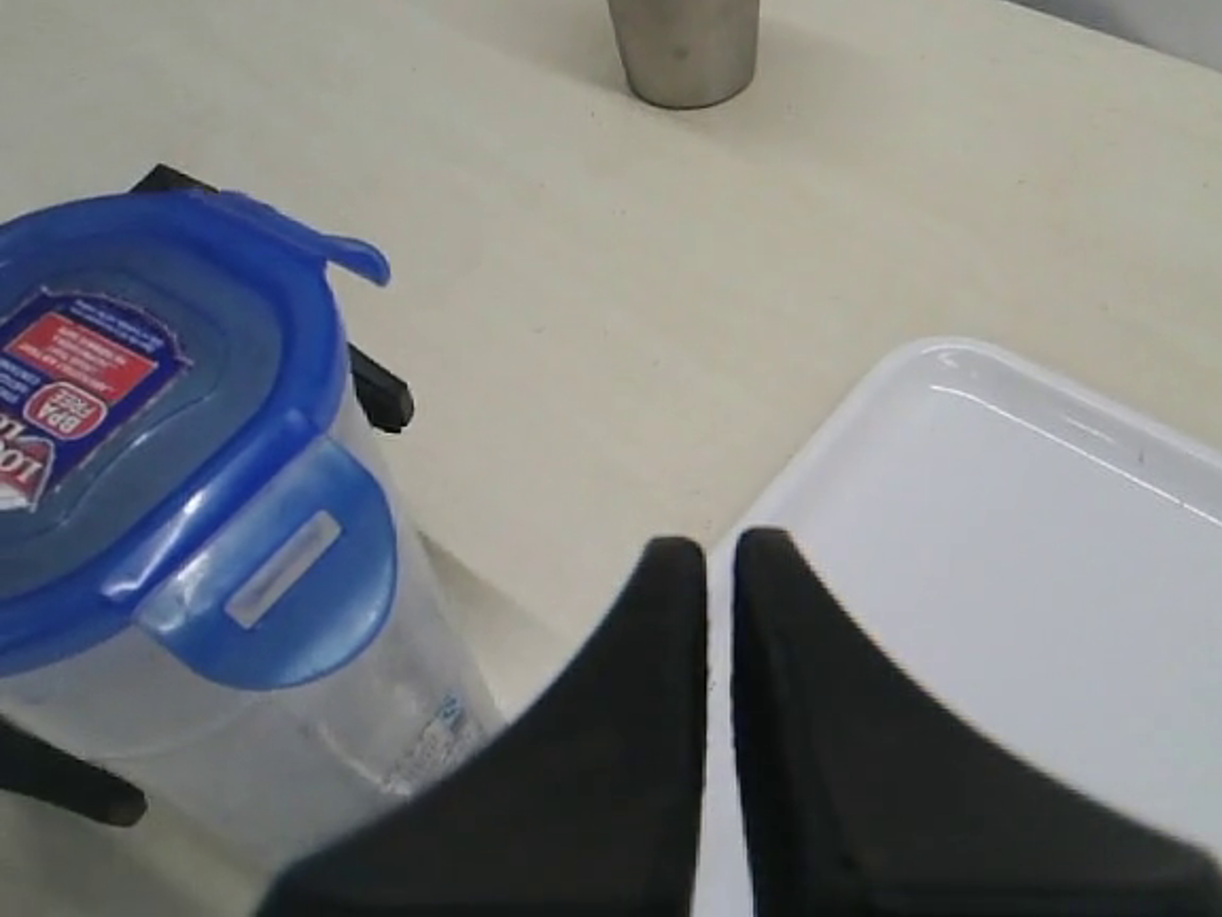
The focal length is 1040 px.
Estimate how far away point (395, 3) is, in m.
0.579
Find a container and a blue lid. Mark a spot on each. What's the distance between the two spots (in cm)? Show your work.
Container: at (228, 635), depth ≈ 15.3 cm
Blue lid: at (177, 364), depth ≈ 17.0 cm
Difference across the image ≈ 4.2 cm
Depth difference = 17.0 - 15.3 = 1.7 cm
Straight-line distance = sqrt(difference across the image^2 + depth difference^2) = sqrt(4.2^2 + 1.7^2) = 4.5 cm
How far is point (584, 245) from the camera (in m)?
0.440
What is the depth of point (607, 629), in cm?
9.2
